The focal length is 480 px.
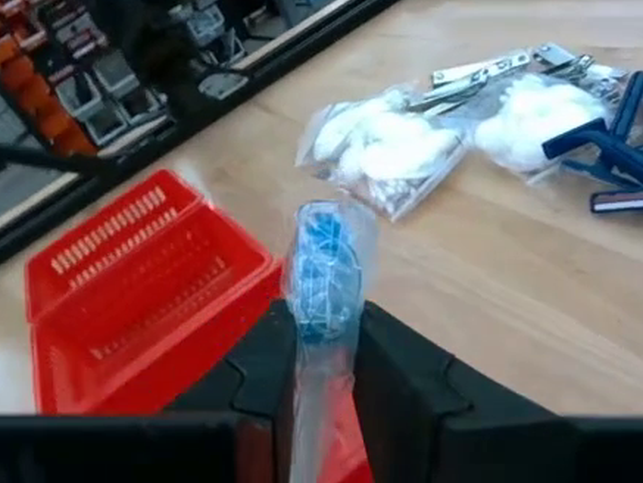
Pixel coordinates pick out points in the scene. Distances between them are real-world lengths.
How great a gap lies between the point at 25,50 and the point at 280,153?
7.393 ft

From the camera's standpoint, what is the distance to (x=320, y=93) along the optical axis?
56.0 centimetres

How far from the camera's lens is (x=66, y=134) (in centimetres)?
233.9

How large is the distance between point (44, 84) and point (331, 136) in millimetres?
2315

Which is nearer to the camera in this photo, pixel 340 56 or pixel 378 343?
pixel 378 343

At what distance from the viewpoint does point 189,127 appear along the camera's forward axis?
24.12 inches

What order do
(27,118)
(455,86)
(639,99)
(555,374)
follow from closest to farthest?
(555,374) → (639,99) → (455,86) → (27,118)

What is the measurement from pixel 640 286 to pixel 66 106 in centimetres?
256.5

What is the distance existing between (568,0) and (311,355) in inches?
21.01

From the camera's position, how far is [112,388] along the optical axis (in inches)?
9.27

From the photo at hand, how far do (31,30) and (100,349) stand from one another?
7.711 feet

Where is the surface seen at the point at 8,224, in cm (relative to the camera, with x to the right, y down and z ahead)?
(-41.8, -2.2, 59.3)

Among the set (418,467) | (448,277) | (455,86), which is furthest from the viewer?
(455,86)

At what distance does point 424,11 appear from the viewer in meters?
0.63

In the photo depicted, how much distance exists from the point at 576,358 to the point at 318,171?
0.26 meters

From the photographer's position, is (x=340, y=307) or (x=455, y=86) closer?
(x=340, y=307)

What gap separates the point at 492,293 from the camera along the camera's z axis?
0.27 meters

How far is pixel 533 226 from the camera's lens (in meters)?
0.29

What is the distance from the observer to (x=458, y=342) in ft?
0.83

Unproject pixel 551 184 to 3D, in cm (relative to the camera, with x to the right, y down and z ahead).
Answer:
(14.1, -3.5, 31.2)

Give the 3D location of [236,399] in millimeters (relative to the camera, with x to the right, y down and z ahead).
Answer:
(-11, 21, 61)

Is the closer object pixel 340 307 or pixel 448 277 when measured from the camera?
pixel 340 307

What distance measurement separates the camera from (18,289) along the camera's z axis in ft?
1.59
